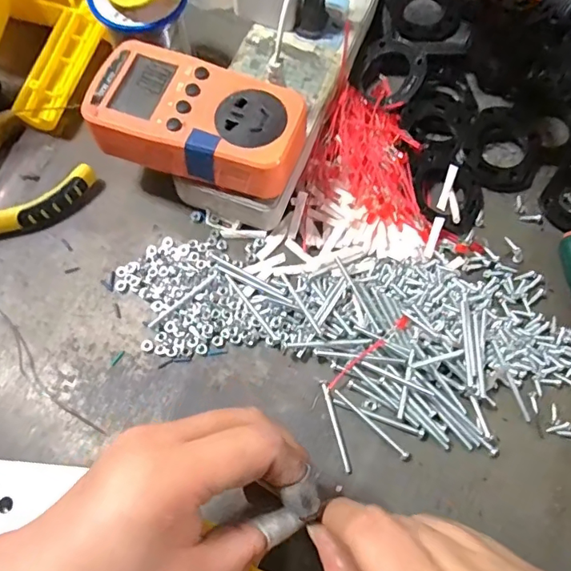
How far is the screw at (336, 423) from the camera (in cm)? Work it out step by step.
Edges: (324, 382), (349, 475)
Actual span ≈ 5.8 cm
Apparent span = √((349 − 324)² + (475 − 382)²) = 96 px
Focal length ≈ 490 px
Depth = focal length × actual span ÷ apparent span = 490 × 5.8 ÷ 96 = 29.6 cm
